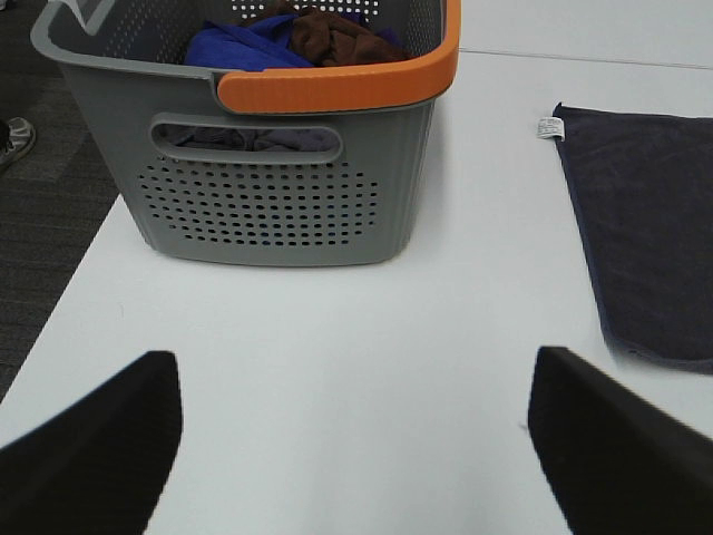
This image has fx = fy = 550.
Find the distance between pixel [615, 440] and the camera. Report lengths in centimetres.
8.8 centimetres.

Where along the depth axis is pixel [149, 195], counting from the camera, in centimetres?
40.3 centimetres.

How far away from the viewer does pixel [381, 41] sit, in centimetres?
54.8 centimetres.

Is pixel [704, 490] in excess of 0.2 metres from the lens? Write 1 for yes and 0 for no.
0

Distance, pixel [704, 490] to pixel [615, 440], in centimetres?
2.0 centimetres.

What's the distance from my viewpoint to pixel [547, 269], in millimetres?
468 millimetres.

